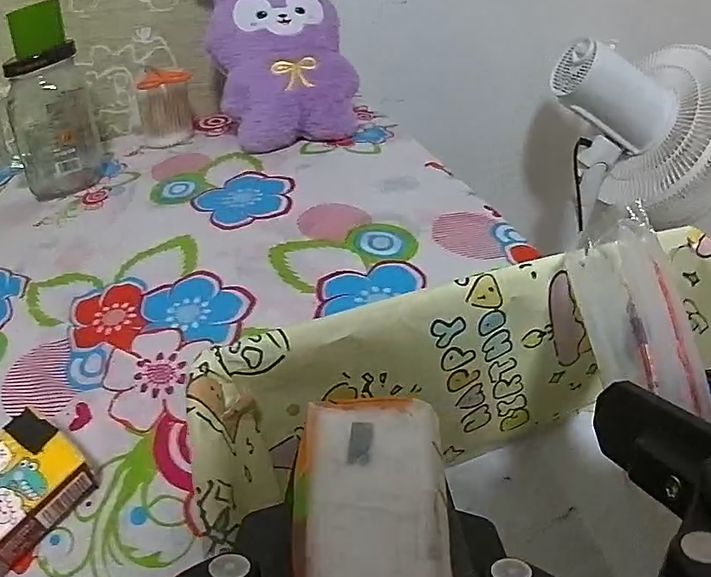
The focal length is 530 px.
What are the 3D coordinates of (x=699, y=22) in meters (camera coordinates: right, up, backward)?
(0.617, 0.498, -0.732)

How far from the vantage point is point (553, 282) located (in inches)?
6.49

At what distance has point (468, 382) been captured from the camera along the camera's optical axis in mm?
169

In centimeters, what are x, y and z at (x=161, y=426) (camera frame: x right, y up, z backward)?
(-9.5, -6.6, -24.1)

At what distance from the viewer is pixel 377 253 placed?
1.161ft

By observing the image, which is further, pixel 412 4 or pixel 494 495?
pixel 412 4

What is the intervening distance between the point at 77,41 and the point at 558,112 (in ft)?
2.252

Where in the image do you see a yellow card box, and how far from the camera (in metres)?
(15, 492), 0.179 metres

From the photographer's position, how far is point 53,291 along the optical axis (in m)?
0.332

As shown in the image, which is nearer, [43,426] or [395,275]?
[43,426]

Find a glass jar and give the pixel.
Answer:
(54, 116)

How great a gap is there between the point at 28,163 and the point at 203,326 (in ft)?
0.942

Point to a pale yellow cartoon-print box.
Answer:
[474, 349]

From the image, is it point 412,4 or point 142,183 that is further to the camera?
point 412,4

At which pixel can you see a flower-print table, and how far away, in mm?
[179, 211], 409 mm

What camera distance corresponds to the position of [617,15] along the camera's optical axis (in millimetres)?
691

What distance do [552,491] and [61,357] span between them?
270 mm

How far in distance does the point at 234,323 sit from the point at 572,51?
22.43 inches

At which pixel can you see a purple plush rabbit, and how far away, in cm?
(287, 64), 47.4 cm

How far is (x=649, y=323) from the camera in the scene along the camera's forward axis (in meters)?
0.121

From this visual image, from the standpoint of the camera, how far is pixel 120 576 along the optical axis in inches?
7.00

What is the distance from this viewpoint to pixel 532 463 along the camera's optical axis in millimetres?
194
